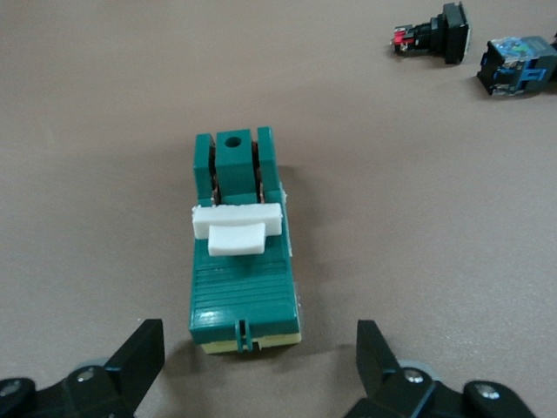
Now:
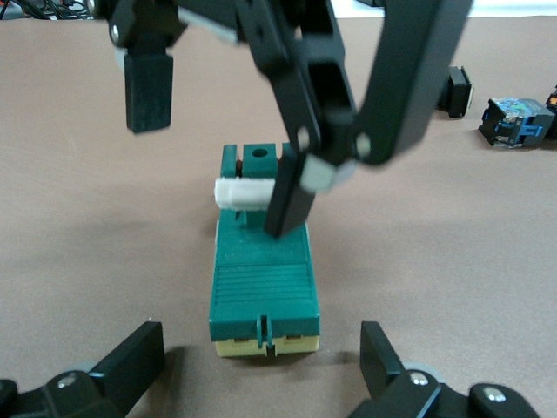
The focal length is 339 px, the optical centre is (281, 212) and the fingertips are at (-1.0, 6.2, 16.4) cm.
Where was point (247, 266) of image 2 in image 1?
[225, 268]
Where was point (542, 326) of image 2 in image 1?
[541, 308]
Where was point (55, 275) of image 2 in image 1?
[48, 281]
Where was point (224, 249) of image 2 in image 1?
[201, 252]
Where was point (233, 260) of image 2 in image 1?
[211, 263]
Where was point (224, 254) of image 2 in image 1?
[201, 257]
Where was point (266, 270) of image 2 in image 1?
[244, 271]
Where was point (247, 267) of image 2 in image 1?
[225, 269]
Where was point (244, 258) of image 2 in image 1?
[222, 259]
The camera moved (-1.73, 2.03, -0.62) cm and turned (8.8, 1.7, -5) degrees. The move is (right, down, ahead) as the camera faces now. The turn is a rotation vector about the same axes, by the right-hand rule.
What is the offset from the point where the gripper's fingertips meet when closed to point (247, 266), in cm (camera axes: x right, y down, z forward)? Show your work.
In image 1: (225, 268)
Lens distortion: small
With the camera's turn undone = (225, 268) rotated by (-8.8, -1.7, 5) degrees = (205, 318)
Disparity in y = 318 - 266 = 52 px
Pixels from centre = 318 - 212 = 106 px
Depth = (focal length × move down - pixels from centre × move ahead) / disparity = (339 × 2.03 - 106 × (-0.62)) / 52 = (688.17 - (-65.72)) / 52 = 753.89 / 52 = 14.5 cm
Right of the camera = (x - centre x) × depth / focal length = (247 - 281) × 14.5 / 339 = -1.5 cm
Down from the camera = (y - centre y) × depth / focal length = (266 - 212) × 14.5 / 339 = 2.3 cm
Offset = (right, down, depth) - fingertips = (-1.5, 2.3, 14.5) - (-1.0, 6.2, 16.4) = (-0.5, -3.9, -1.9) cm
Between the fingers? no
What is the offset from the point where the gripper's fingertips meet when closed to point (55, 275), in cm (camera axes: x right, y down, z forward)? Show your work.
In image 1: (48, 281)
Lens distortion: small
With the camera's turn undone = (48, 281) rotated by (-8.8, -1.7, 5) degrees = (15, 317)
Disparity in y = 317 - 275 = 42 px
Pixels from centre = 317 - 212 = 105 px
Depth = (focal length × move down - pixels from centre × move ahead) / disparity = (339 × 2.03 - 105 × (-0.62)) / 42 = (688.17 - (-65.1)) / 42 = 753.27 / 42 = 17.9 cm
Right of the camera ≈ -12.1 cm
Down from the camera ≈ 3.4 cm
Offset = (right, down, depth) - fingertips = (-12.1, 3.4, 17.9) - (-1.0, 6.2, 16.4) = (-11.1, -2.8, 1.5) cm
Between the fingers? no
